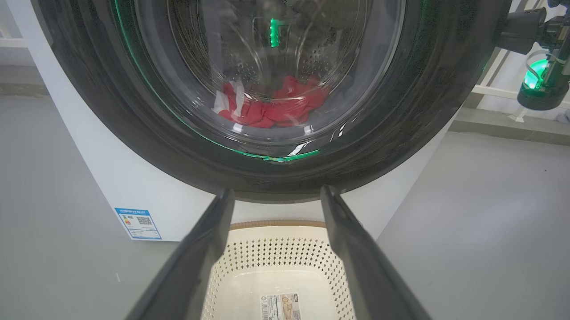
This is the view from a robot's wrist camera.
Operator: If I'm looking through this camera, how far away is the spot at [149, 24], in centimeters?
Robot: Its depth is about 25.5cm.
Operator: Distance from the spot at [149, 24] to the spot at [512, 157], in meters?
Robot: Straight line: 1.649m.
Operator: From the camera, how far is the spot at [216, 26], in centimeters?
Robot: 30.8cm or so.
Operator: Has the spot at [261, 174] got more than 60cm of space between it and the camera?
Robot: no
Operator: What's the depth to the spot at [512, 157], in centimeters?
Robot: Approximately 112.0cm.
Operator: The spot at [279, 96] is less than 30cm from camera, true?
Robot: no
